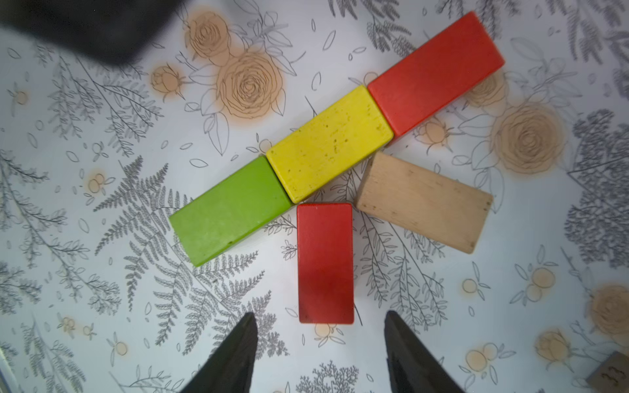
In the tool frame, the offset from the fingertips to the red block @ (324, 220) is 0.1 inches right, 1.1 inches up and 1.4 inches forward.
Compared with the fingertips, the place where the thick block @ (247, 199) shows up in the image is higher.
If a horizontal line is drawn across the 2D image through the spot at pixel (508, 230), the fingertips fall below it.
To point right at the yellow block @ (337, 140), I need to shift 0.4 inches right and 2.5 inches up.
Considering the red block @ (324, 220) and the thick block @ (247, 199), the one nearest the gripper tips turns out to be the red block.
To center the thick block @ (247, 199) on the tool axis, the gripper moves 1.5 inches left and 1.4 inches up.
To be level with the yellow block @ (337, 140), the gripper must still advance 2.0 inches.
